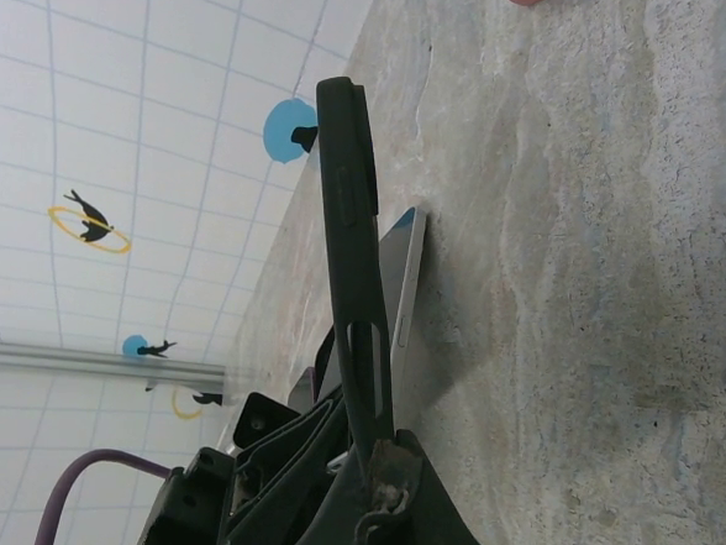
the surface at (83,517) distance from the surface at (142,90): 64.4 cm.
the surface at (500,357) camera range: 19.4 cm.
distance from camera to the surface at (671,403): 12.6 cm.
far object the surface at (83,517) vs the surface at (272,140): The surface at (83,517).
proximity winner the surface at (626,90) vs the surface at (720,294): The surface at (720,294).
depth of the surface at (142,90): 52.5 cm.
